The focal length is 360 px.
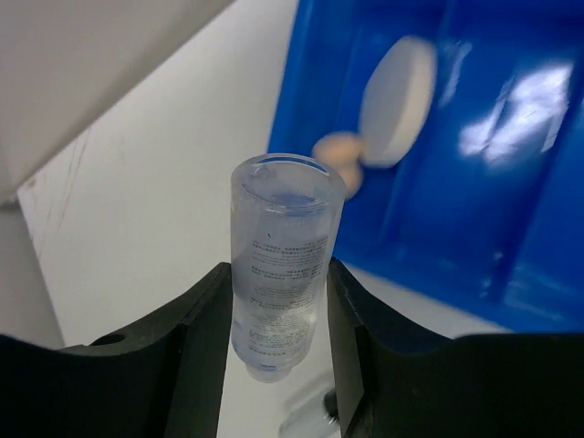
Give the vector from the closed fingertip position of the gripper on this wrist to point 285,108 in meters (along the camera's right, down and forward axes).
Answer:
(-0.001, -0.098, 0.101)

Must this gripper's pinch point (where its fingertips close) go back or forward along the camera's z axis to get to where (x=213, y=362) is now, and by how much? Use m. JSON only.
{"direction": "back", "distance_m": 0.039}

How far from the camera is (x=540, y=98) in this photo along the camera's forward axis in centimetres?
24.0

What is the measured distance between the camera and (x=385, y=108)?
0.248 m

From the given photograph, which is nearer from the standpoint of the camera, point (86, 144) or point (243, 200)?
point (243, 200)

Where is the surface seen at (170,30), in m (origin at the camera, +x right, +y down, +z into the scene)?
(-0.134, -0.207, 0.387)

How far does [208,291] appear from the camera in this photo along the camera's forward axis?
0.357 ft

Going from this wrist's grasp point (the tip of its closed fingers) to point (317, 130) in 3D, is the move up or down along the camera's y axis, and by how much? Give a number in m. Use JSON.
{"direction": "up", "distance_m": 0.091}

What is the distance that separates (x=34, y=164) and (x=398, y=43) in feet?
1.910

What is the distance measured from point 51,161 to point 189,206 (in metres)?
0.299

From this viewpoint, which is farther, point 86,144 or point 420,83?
point 86,144

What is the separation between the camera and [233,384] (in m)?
0.423

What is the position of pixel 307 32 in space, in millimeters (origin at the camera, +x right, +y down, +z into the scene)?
(9, -125, 236)

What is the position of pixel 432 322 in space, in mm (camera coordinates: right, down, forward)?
(117, 85, 301)

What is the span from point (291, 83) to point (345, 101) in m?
0.077

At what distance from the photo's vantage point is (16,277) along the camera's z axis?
26.14 inches

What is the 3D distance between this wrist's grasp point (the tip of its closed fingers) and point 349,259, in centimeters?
10.0

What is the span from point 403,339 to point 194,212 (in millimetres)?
374

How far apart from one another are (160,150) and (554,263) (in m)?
0.406

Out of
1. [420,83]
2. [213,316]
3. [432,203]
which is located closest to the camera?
[213,316]

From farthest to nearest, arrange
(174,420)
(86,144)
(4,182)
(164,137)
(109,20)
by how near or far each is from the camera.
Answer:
(4,182) → (86,144) → (164,137) → (109,20) → (174,420)

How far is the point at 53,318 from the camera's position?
634 mm

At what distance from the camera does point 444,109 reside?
0.880 feet

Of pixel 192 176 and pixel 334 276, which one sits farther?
pixel 192 176

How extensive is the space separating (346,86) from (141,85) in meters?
0.270

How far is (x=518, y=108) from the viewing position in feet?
0.807

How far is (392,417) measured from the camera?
0.062 meters
